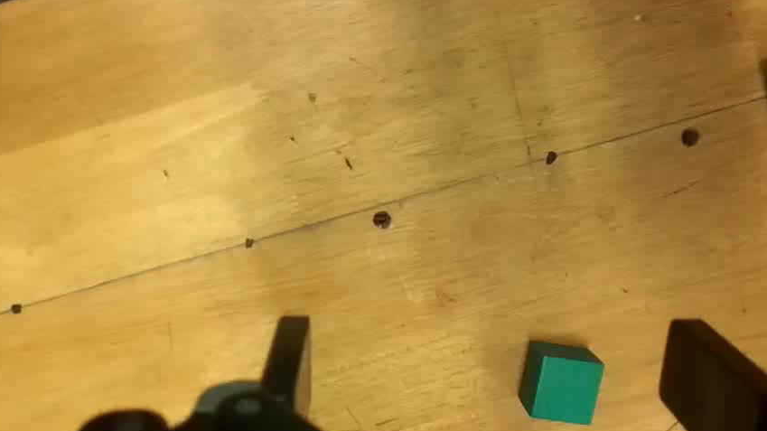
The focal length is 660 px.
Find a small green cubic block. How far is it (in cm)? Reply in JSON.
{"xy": [562, 379], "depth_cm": 33.2}
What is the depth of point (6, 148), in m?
0.330
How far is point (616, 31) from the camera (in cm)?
32.2
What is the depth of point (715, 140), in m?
0.333
